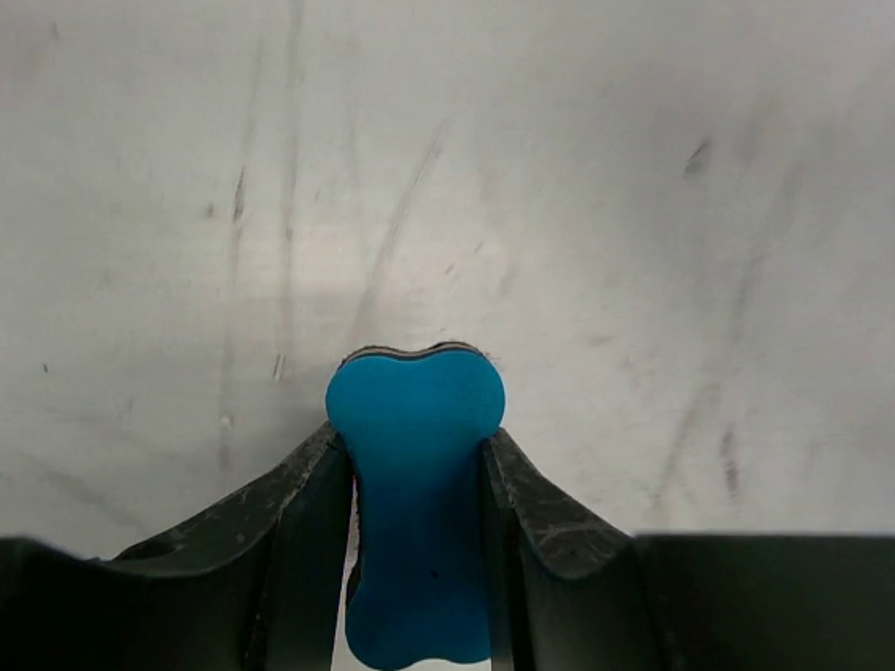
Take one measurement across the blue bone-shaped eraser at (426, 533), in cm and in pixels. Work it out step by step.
Actual size ≈ 6.8 cm
Edges: (412, 356), (437, 657)
Apparent size = √((437 - 412)² + (657 - 356)²) = 302 px
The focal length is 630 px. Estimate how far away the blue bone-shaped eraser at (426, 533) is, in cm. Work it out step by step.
Depth = focal length × actual size / apparent size = 630 × 6.8 / 302 = 14.2 cm
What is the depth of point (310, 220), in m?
0.176
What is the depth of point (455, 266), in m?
0.191
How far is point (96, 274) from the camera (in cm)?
15.8
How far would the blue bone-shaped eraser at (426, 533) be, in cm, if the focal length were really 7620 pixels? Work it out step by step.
Depth = focal length × actual size / apparent size = 7620 × 6.8 / 302 = 171.6 cm
